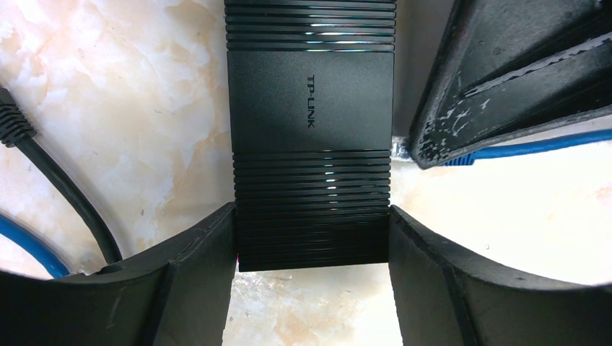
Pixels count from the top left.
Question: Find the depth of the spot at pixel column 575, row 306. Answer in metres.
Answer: Approximately 0.043 m

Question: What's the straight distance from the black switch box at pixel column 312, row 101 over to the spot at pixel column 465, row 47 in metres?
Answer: Approximately 0.056 m

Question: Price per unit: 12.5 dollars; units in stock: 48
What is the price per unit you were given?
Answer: The price per unit is 12.5 dollars.

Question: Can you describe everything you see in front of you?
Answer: A glossy black ridged device lies on a pale, marbled surface, between the dark fingers at the bottom of the view. A black cable and a blue cable are on the left, and another blue cable runs off to the right. A worn black object with scuffed edges fills the upper right corner.

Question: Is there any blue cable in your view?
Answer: Yes, there is.

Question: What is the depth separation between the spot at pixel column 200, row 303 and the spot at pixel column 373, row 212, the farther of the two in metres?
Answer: Approximately 0.034 m

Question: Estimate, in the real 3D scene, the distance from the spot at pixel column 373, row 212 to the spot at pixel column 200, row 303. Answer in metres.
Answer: Approximately 0.074 m

